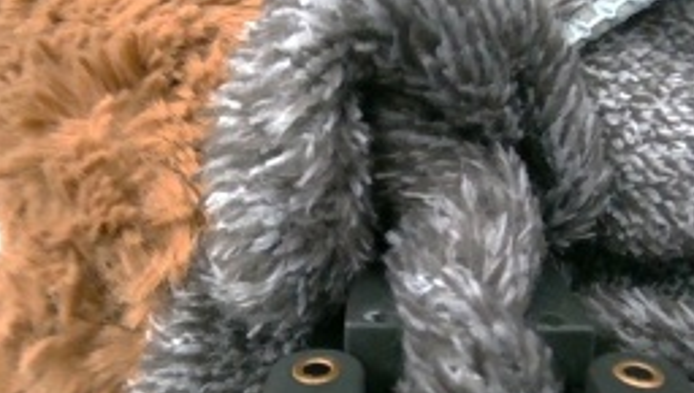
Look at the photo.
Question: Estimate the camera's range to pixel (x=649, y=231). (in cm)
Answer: approximately 8.8 cm

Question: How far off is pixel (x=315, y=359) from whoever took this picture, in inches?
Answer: approximately 2.8 in

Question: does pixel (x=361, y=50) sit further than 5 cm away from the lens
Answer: yep

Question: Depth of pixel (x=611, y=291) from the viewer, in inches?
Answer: approximately 3.7 in

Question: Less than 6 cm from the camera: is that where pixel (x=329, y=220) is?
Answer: nope

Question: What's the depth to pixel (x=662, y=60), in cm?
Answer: approximately 9.2 cm

